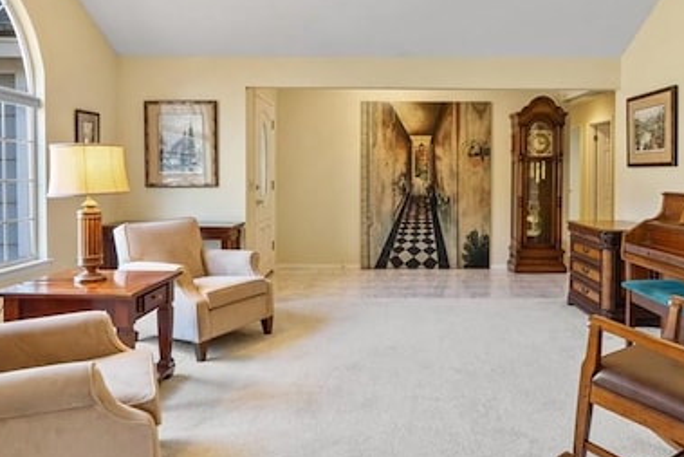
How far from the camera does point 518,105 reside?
22.2 ft

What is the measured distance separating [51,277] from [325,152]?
4196 mm

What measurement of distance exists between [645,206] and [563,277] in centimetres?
182

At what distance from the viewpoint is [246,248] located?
5565mm

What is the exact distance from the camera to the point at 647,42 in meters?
4.48

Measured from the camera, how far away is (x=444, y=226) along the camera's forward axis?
698cm

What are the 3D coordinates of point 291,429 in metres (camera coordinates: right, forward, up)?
(-0.22, 2.60, -0.90)

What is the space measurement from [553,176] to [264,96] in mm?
3536

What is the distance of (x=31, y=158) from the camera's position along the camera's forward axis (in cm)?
412

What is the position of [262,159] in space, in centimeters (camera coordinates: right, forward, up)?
(-85, 603, 75)

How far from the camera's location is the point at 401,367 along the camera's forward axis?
3364 millimetres

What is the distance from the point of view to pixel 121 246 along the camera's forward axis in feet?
12.5

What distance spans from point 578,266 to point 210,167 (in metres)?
3.42

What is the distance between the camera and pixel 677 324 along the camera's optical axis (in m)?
2.31

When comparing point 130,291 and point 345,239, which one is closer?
point 130,291

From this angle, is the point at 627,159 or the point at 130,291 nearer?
the point at 130,291

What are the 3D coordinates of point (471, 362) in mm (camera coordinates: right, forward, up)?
(805, 3436, -812)

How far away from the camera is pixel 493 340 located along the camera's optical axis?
12.7 ft

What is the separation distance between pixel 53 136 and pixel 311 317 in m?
2.38

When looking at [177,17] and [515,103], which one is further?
[515,103]

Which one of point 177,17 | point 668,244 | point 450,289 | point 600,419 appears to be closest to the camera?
point 600,419

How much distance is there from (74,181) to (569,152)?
6110 millimetres

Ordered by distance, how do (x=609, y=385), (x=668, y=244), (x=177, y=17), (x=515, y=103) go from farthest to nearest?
1. (x=515, y=103)
2. (x=177, y=17)
3. (x=668, y=244)
4. (x=609, y=385)
